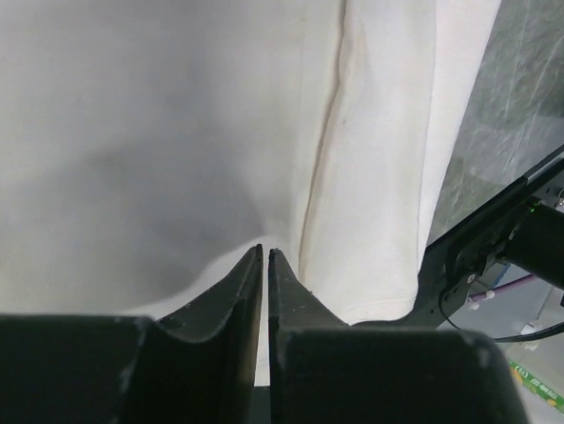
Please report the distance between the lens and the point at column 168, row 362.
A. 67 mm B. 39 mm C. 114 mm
B
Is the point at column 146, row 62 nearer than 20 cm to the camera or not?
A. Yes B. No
A
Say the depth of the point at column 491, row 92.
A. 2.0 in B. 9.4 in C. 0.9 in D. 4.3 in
B
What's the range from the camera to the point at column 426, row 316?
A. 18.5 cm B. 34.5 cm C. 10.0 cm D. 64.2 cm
B
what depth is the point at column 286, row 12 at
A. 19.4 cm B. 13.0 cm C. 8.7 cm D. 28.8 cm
B
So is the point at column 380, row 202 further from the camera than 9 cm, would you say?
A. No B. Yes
B
